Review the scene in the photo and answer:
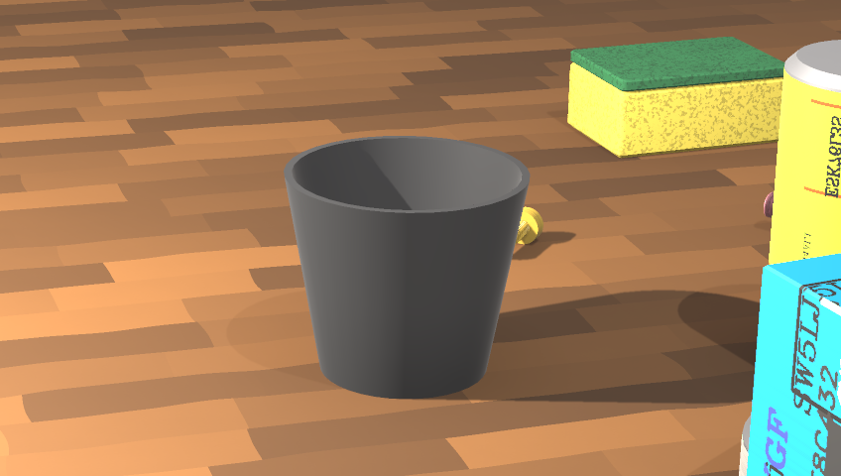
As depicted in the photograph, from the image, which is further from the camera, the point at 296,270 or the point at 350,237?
the point at 296,270

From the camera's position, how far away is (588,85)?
110.3 centimetres

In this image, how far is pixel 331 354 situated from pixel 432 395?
0.040m

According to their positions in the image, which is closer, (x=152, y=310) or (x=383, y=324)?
(x=383, y=324)

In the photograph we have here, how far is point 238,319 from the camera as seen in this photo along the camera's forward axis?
87.3 centimetres

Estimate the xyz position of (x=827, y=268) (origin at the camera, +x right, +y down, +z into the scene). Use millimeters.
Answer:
(110, 8, 589)

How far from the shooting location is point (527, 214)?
957mm

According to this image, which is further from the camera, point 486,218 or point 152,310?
point 152,310

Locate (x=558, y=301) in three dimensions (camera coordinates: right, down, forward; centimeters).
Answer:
(5.7, 2.6, 89.8)

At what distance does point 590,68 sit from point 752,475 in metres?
0.512

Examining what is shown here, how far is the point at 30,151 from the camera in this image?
3.522 feet

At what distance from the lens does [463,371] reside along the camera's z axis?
31.78 inches

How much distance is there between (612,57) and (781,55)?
0.664 feet

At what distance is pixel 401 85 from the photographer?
3.926 feet

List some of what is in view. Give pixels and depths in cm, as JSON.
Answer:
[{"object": "sponge", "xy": [675, 95], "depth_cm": 108.0}]

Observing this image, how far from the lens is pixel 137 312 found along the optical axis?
34.54 inches

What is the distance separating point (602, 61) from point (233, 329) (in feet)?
1.029

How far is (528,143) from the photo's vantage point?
3.617 feet
